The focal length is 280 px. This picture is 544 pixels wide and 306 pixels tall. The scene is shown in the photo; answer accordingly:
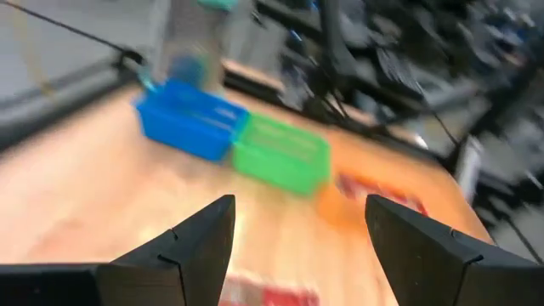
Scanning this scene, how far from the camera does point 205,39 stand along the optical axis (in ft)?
1.60

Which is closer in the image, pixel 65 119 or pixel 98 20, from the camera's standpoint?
pixel 65 119

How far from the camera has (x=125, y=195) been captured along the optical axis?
33.9 centimetres

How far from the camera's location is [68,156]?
354 millimetres

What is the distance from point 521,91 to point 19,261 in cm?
81.9

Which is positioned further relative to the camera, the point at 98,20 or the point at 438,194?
the point at 98,20

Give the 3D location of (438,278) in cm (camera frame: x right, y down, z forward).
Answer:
(4.0, 3.0, 6.7)

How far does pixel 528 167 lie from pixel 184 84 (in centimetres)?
86.5

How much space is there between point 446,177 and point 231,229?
55.7 cm

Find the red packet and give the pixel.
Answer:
(280,297)

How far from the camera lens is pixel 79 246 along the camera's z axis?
0.27m

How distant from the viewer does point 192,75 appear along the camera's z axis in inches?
20.59

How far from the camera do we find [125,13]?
10.473ft

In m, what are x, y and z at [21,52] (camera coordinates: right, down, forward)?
(-1.816, -0.745, 1.962)

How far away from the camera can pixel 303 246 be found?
36.5 cm

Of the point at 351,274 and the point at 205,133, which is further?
the point at 205,133

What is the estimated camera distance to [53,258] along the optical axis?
25.9 centimetres

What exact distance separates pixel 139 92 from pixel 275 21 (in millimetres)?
689
